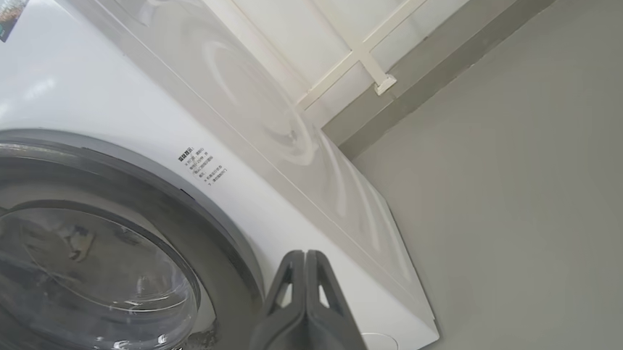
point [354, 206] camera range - 64 cm
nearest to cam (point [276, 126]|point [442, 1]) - Point [276, 126]
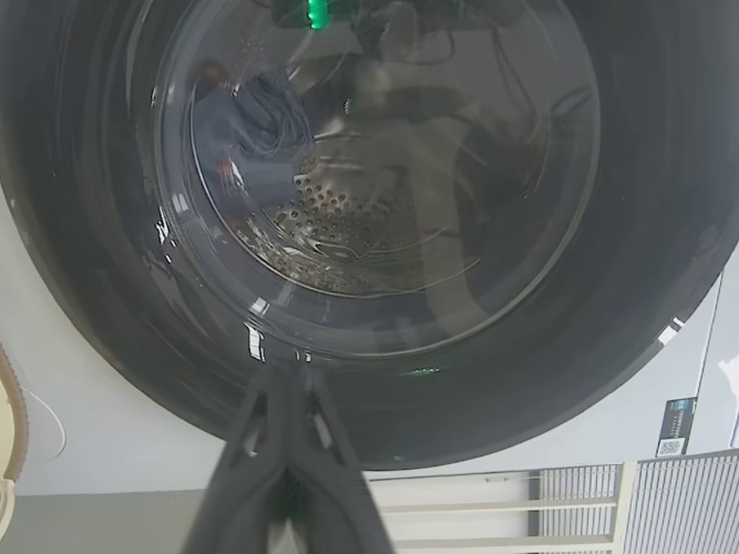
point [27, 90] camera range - 32 cm
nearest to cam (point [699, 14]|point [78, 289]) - Point [699, 14]
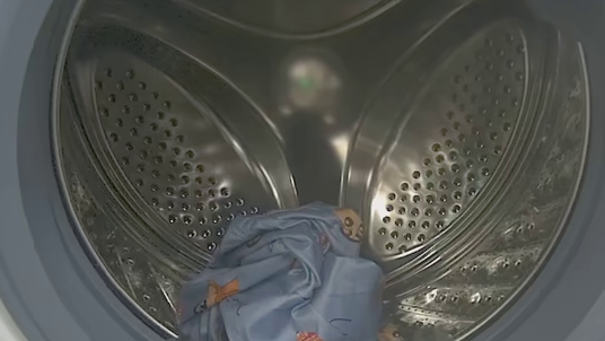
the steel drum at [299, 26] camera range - 57 cm
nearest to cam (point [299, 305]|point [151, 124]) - Point [299, 305]
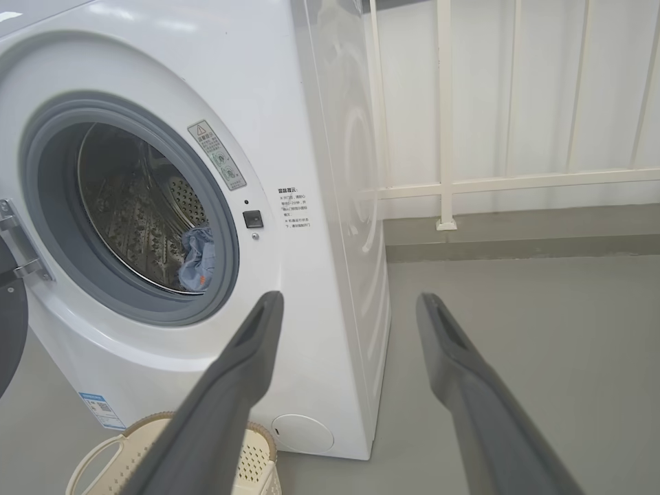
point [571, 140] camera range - 110 cm
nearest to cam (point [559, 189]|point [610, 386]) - Point [610, 386]
